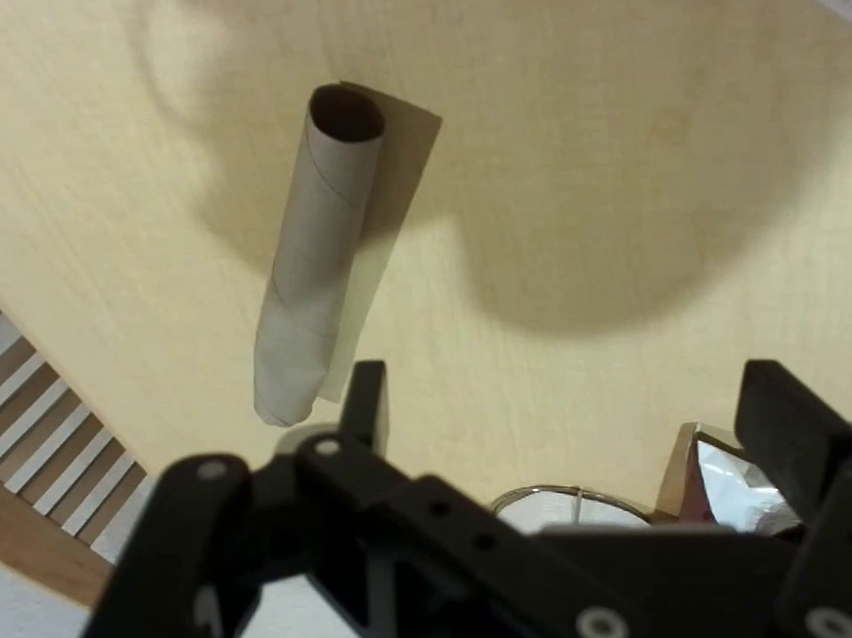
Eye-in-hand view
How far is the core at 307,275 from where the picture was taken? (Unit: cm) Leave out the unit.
38.1
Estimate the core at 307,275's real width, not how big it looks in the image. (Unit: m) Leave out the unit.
0.043
